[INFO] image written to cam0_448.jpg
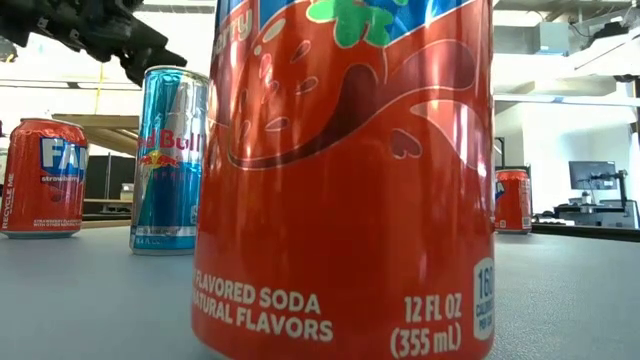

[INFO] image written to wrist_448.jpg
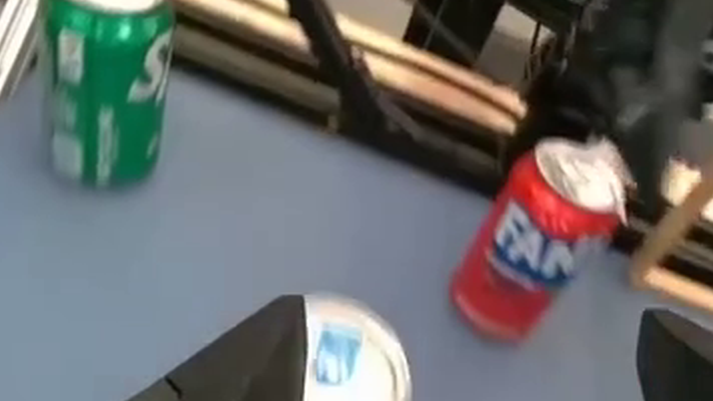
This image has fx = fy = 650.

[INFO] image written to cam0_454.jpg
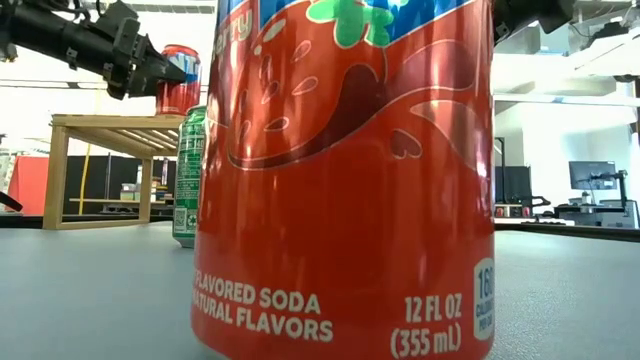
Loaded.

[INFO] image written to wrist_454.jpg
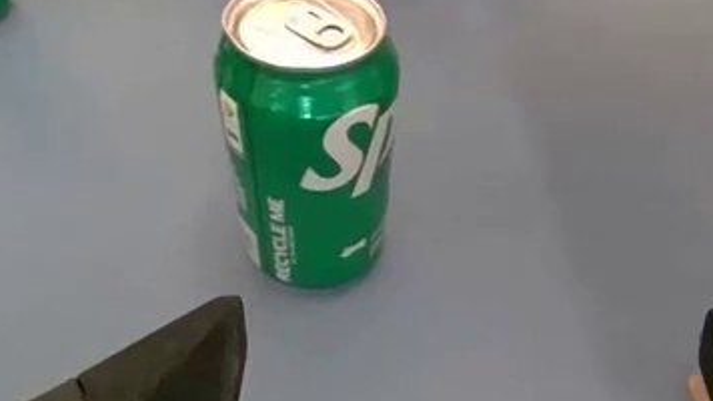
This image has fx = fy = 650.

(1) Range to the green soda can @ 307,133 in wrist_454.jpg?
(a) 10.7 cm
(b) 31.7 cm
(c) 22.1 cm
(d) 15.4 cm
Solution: (c) 22.1 cm
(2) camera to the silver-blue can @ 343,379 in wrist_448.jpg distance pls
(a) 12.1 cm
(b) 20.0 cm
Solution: (b) 20.0 cm
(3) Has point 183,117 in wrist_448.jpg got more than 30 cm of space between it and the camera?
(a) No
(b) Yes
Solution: (b) Yes
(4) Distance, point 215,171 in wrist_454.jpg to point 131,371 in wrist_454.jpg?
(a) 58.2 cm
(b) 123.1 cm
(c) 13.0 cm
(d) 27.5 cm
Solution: (d) 27.5 cm
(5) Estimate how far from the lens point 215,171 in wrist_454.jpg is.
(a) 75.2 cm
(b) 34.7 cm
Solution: (b) 34.7 cm
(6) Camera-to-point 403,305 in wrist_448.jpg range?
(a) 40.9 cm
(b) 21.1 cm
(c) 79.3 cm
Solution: (a) 40.9 cm
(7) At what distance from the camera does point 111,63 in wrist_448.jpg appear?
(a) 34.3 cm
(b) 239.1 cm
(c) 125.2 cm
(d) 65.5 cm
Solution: (a) 34.3 cm
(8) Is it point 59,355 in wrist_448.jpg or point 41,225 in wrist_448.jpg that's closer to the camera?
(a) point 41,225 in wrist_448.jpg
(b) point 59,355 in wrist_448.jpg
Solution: (b) point 59,355 in wrist_448.jpg
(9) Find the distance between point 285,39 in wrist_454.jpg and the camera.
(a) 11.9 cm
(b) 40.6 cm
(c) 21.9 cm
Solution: (c) 21.9 cm
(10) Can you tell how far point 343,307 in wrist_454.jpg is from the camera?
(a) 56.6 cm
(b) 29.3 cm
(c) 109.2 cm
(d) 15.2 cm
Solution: (b) 29.3 cm
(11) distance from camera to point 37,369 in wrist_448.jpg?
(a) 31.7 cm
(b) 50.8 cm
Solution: (a) 31.7 cm
